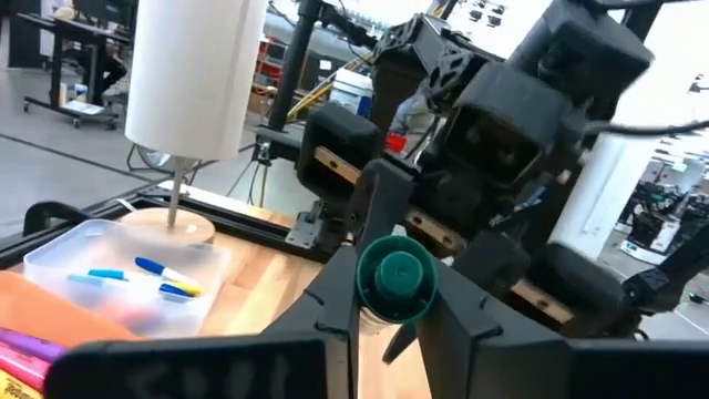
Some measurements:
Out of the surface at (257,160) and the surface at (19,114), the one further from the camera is the surface at (19,114).
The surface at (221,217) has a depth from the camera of 27.6 inches.
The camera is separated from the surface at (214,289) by 19.3 inches.
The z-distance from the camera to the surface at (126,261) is 19.3 inches.
